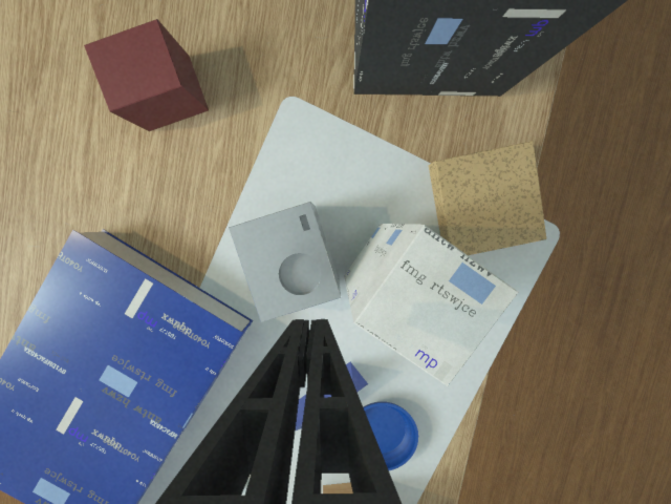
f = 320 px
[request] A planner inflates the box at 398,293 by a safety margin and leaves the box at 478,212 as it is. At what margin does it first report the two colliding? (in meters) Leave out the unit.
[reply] 0.013
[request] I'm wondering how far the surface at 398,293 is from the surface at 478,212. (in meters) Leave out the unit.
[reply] 0.165
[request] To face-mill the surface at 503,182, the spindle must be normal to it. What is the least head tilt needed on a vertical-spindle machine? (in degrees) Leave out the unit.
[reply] 0
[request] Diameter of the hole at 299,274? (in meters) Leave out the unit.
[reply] 0.033
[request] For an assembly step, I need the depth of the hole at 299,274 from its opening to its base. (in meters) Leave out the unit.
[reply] 0.009
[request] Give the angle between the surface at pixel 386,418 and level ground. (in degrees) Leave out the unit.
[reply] 0
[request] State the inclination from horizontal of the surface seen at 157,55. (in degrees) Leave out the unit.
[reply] 0
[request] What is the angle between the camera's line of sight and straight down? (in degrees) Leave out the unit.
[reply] 5
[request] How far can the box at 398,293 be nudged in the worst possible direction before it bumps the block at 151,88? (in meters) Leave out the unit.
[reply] 0.192
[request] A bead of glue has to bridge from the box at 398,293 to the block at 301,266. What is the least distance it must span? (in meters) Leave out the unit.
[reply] 0.006
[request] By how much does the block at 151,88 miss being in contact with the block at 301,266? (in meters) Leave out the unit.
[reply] 0.113
